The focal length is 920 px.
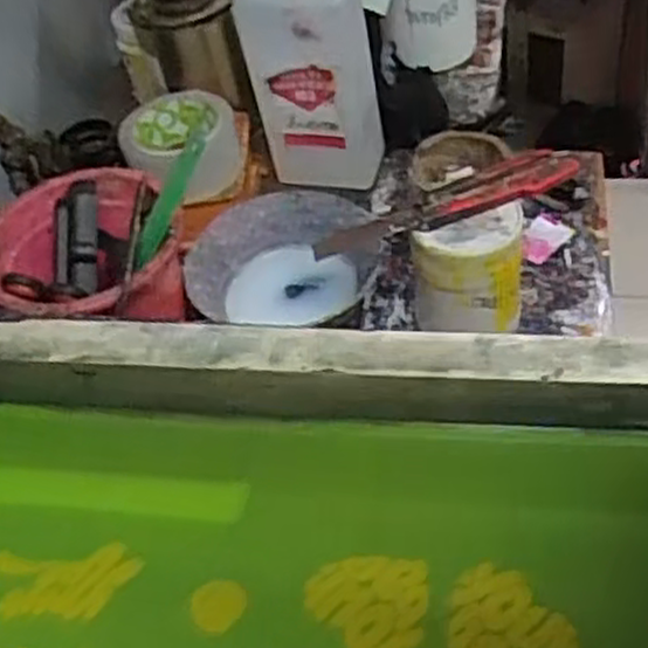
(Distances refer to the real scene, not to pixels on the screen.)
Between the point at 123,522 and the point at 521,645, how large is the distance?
211 mm

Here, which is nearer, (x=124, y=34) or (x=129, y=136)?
(x=129, y=136)

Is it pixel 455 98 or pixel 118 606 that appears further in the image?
pixel 455 98

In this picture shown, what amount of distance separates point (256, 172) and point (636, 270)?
1110 mm

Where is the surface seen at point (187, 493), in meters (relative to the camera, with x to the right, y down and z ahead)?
(-0.073, 0.091, 0.492)

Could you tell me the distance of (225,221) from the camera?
783 millimetres

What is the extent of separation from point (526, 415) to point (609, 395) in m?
0.046

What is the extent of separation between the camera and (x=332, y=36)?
763mm

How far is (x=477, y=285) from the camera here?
2.159 ft

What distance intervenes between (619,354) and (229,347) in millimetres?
205

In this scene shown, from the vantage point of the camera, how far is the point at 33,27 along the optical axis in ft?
3.454

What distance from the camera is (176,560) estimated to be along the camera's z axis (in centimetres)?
46.4

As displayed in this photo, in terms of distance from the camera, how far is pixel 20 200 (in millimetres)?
737

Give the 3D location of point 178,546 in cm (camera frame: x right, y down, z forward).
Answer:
(-7.4, 11.4, 47.0)

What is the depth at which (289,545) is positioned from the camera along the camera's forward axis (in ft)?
1.502

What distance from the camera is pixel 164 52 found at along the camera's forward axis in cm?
87.6

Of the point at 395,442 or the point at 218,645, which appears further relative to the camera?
the point at 395,442

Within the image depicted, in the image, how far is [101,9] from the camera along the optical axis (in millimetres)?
1146

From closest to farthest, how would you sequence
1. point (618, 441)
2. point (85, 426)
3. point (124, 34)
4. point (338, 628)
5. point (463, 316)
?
point (338, 628) → point (618, 441) → point (85, 426) → point (463, 316) → point (124, 34)

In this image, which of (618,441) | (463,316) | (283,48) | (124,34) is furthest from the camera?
(124,34)

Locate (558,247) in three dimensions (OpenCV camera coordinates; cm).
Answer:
(20.1, -6.6, 78.4)

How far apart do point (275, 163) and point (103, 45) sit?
0.394 m

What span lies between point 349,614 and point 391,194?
51.7cm
